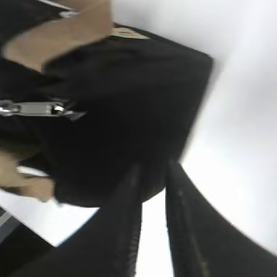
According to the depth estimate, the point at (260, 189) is 31.8 centimeters from the camera.
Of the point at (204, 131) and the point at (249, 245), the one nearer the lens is the point at (249, 245).
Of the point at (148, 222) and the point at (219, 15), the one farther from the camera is the point at (148, 222).
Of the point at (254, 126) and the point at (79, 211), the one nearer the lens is the point at (254, 126).
